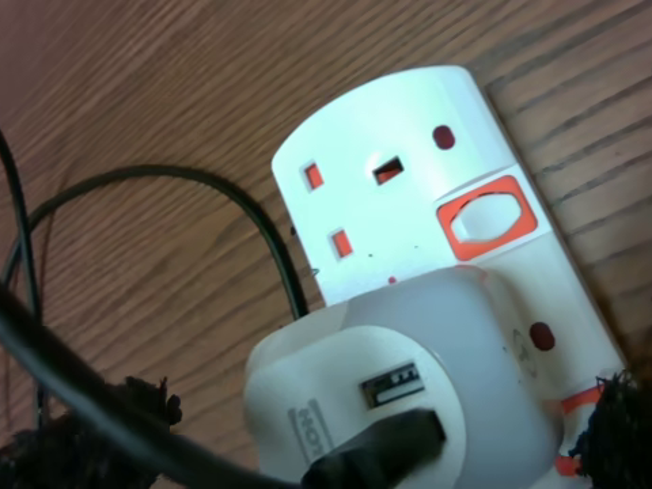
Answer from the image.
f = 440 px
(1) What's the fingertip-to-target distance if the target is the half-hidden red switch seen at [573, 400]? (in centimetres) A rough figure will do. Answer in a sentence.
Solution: Distance from the claw tips to the half-hidden red switch seen at [573, 400] is estimated at 4 centimetres.
